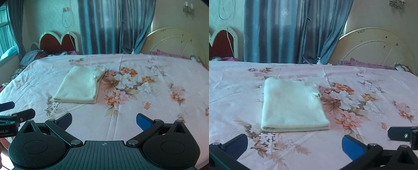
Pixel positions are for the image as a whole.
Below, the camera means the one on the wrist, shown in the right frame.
Can you tell if the cream folded cloth garment at (292,110) is more than 0.9 m away from the camera? -> Nope.
What is the direct line distance between point (262,33) and the cream folded cloth garment at (292,110)? [metres] Tell me briefly. -> Around 1.49 m.
Next: point (344,51) or point (374,127), which is closer to the camera? Answer in a sentence. -> Point (374,127) is closest.
Work out which of point (341,155) and point (277,43) is closer to the camera. Answer in a sentence. -> The closer one is point (341,155).
Could you estimate how far point (262,33) is from the camera? [metres] Tell me briefly. -> Estimated at 1.62 m.
Next, the distance between point (374,127) and point (301,27). [metres] Answer in a sentence. -> That's roughly 1.58 m.
